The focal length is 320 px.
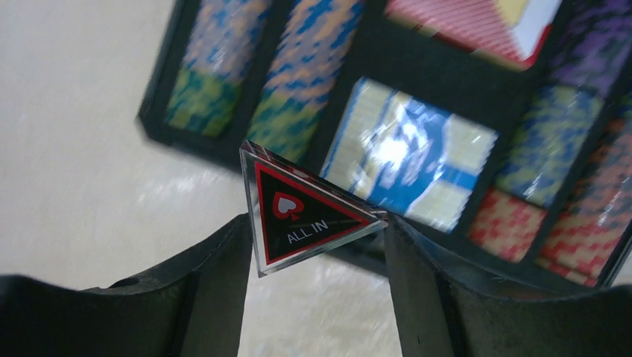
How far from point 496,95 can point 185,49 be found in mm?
188

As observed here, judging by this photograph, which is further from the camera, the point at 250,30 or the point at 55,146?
the point at 55,146

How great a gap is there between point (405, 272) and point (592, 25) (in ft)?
0.600

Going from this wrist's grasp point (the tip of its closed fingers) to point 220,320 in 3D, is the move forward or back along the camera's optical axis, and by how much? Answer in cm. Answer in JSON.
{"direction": "back", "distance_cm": 5.1}

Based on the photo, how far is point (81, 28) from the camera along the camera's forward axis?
0.820 ft

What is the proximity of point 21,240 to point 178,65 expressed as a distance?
238 mm

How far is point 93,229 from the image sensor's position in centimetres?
28.0

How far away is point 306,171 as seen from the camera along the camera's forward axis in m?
0.147

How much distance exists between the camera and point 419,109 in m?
0.192

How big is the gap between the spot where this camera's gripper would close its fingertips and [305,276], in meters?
0.146

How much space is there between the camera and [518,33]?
184 mm

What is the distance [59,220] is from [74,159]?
5.8 cm

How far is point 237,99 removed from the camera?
197mm

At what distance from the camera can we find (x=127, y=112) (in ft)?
0.855

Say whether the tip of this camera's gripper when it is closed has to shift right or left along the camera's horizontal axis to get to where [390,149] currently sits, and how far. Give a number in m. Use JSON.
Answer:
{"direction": "right", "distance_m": 0.044}

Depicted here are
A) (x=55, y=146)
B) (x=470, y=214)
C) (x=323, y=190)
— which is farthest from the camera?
(x=55, y=146)

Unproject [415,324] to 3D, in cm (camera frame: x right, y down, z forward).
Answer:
(3.0, 4.6, 10.4)

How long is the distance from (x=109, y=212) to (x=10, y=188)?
0.088 m

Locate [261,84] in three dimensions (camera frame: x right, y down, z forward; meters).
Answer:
(-0.037, -0.060, 0.195)

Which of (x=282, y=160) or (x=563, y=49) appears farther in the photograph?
(x=563, y=49)

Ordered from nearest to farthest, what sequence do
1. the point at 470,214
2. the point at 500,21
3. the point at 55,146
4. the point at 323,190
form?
the point at 323,190, the point at 500,21, the point at 470,214, the point at 55,146

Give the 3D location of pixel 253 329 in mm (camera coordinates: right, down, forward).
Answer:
(-62, 134, 294)

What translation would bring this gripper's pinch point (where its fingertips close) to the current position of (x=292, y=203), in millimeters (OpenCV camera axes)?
(-10, -18, -13)

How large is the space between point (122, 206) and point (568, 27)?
1.137 ft

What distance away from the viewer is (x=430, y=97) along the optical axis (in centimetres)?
19.8

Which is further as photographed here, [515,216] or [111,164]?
[111,164]

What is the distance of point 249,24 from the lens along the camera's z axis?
0.605 feet
